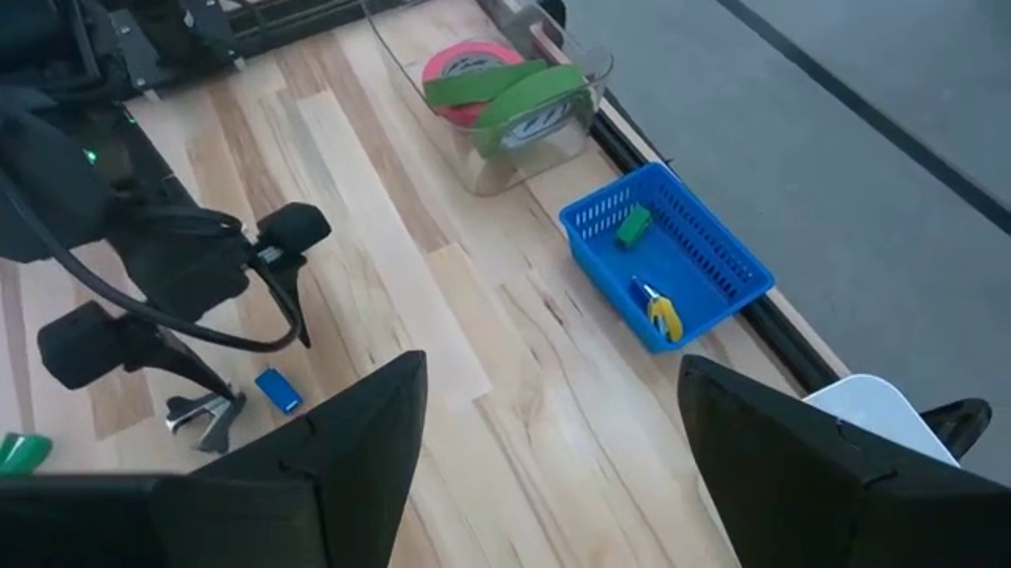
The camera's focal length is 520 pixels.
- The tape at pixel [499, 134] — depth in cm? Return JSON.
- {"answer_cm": 47.0}
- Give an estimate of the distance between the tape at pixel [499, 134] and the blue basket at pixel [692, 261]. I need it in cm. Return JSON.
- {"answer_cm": 21.4}
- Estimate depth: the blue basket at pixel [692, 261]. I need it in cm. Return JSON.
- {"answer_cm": 47.9}
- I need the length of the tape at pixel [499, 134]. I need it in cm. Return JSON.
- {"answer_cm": 10.9}
